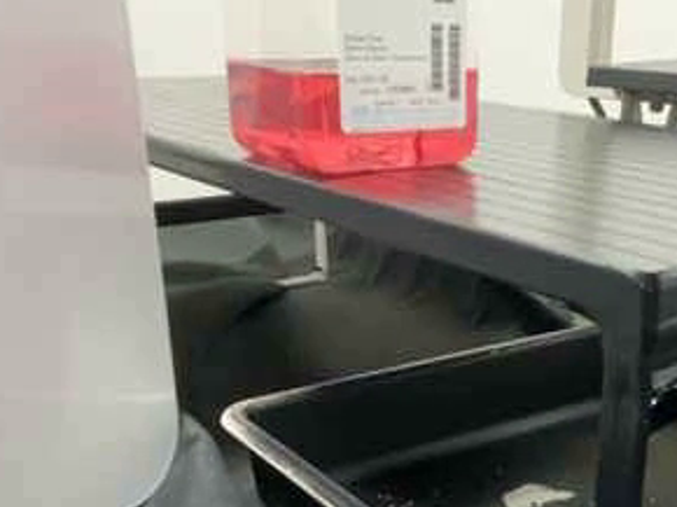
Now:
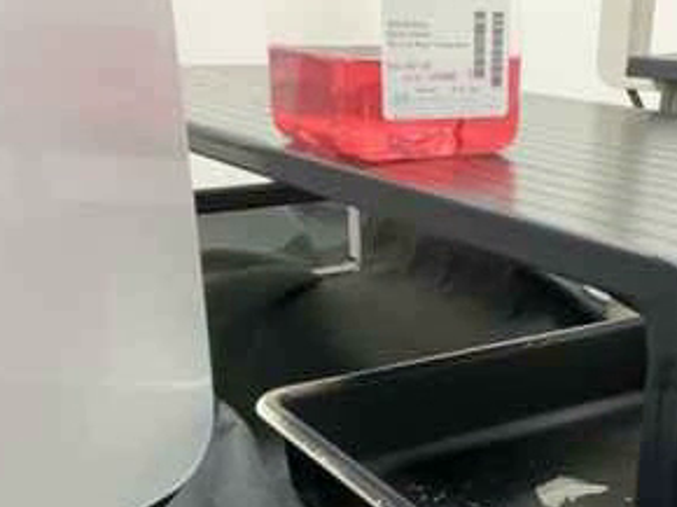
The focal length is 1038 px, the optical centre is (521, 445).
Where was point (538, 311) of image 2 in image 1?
[502, 321]
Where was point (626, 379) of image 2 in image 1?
[588, 386]
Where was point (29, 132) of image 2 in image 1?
out of view
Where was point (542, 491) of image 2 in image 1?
[509, 498]
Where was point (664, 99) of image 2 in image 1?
[625, 108]
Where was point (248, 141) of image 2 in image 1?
[209, 154]
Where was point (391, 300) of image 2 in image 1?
[356, 310]
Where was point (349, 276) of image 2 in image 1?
[314, 287]
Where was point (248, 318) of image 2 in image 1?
[213, 331]
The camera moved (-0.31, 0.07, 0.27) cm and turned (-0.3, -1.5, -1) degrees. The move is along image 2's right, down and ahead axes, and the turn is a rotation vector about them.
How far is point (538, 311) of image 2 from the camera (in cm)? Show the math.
Same point in image 1: (502, 321)
Lens distortion: small
With the camera's turn undone = (502, 321) rotated by (0.3, 1.5, 1) degrees = (531, 315)
Disparity in x = 531 − 538 = -7 px, too small to triangulate
Depth by eye ≈ 69.8 cm
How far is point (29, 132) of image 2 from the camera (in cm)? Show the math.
Same point in image 1: out of view, so can't triangulate
Depth by eye ≈ 33.0 cm
